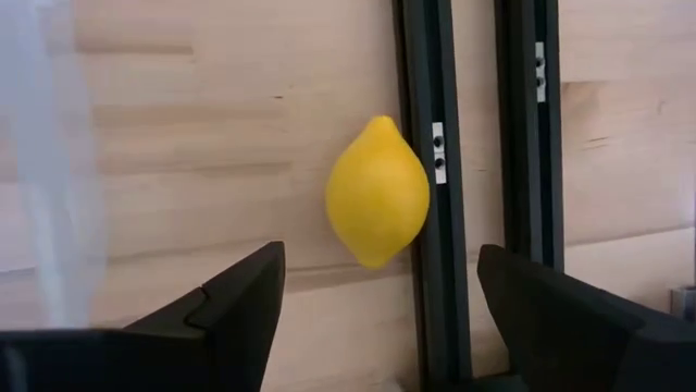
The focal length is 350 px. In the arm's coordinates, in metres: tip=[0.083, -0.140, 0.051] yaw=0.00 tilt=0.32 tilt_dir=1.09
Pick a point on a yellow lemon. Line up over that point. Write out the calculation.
Yellow lemon: at (377, 193)
Spot straight below the gripper: (357, 237)
Error right in the picture ≈ 0.008 m
Error up in the picture ≈ 0.018 m
Picture right, in the arm's axes = (cos(yaw), sin(yaw)) = (cos(0.00), sin(0.00)) = (1.000, 0.000)
Picture up, in the arm's axes = (-sin(yaw), cos(yaw)) = (0.000, 1.000)
Move = error right · picture right + error up · picture up = 0.008 · (1.000, 0.000) + 0.018 · (0.000, 1.000) = (0.008, 0.018) m
New position = tip + move = (0.083, -0.140) + (0.008, 0.018) = (0.091, -0.122) m
Length of the move = √(0.008² + 0.018²) = 0.01970 m
Already lined up (within 0.02 m)? 0.01970 < 0.02, so yes
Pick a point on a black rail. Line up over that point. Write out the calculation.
Black rail: at (427, 162)
Spot straight below the gripper: (357, 237)
Error right in the picture ≈ 0.035 m
Error up in the picture ≈ 0.031 m
Picture right, in the arm's axes = (cos(yaw), sin(yaw)) = (cos(0.00), sin(0.00)) = (1.000, 0.000)
Picture up, in the arm's axes = (-sin(yaw), cos(yaw)) = (0.000, 1.000)
Move = error right · picture right + error up · picture up = 0.035 · (1.000, 0.000) + 0.031 · (0.000, 1.000) = (0.035, 0.031) m
New position = tip + move = (0.083, -0.140) + (0.035, 0.031) = (0.118, -0.109) m
Length of the move = √(0.035² + 0.031²) = 0.047 m
Already lined up (within 0.02 m)? 0.047 ≥ 0.02, so no
